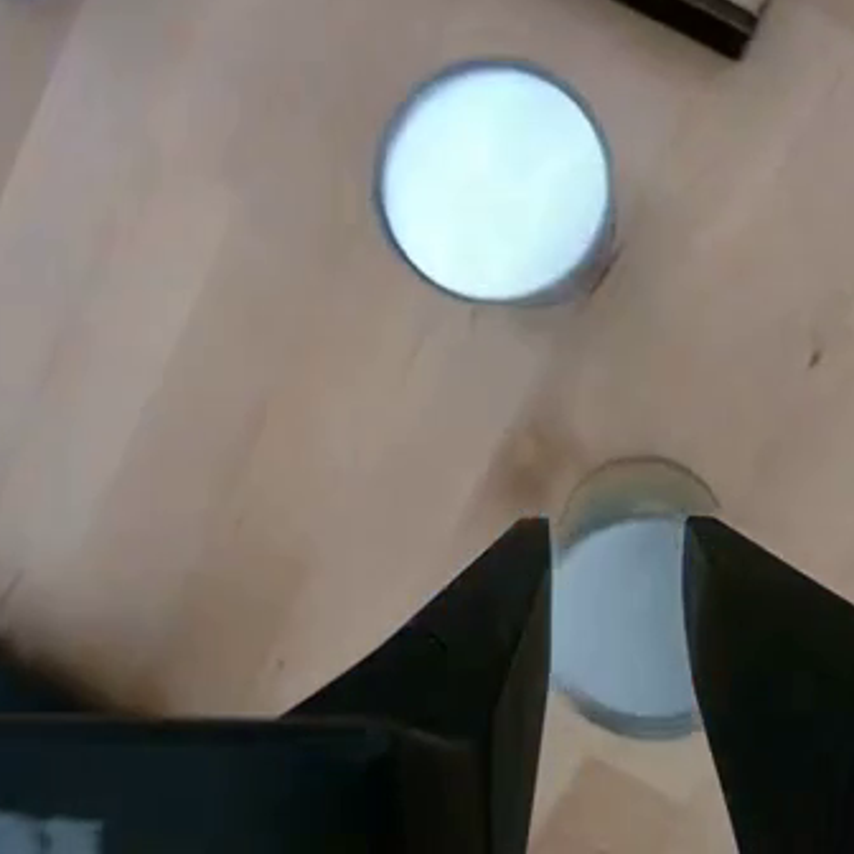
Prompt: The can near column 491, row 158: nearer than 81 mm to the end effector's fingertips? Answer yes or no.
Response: No.

